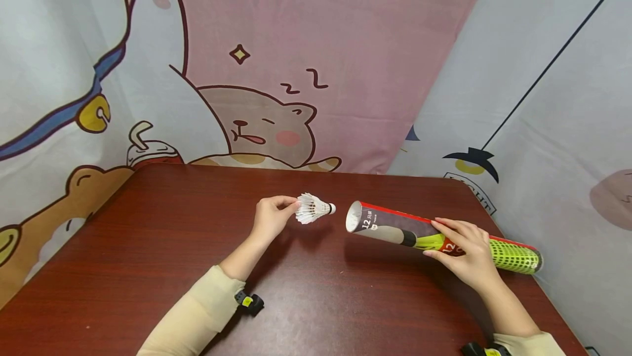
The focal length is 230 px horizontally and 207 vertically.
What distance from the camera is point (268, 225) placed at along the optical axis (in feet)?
1.384

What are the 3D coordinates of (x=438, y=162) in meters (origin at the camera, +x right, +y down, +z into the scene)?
(0.389, -0.057, 0.701)

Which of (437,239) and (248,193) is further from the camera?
(248,193)

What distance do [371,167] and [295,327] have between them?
1.621ft

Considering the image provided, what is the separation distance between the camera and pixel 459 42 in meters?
0.443

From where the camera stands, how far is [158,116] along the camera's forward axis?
606 mm

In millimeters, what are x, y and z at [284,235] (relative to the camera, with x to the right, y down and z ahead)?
(-58, 144, 544)

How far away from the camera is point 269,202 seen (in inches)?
17.38

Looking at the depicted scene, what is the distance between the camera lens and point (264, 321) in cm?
40.5

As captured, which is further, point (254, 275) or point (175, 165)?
point (175, 165)

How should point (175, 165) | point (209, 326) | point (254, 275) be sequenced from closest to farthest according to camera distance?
point (209, 326), point (254, 275), point (175, 165)

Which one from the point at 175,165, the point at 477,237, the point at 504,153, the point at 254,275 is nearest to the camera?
the point at 477,237

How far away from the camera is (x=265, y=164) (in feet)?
2.346

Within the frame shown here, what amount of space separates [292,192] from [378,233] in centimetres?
30.7

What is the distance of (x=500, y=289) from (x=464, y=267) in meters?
0.054

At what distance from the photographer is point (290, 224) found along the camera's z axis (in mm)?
570

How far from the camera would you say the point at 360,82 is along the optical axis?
0.508 m

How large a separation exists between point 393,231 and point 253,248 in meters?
0.243

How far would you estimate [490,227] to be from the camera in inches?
23.23

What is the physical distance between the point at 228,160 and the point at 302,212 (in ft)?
1.158

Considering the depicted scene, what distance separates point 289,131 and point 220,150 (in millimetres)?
218

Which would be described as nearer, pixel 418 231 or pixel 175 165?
pixel 418 231

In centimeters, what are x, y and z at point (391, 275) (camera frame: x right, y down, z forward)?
(16.8, 21.8, 47.4)
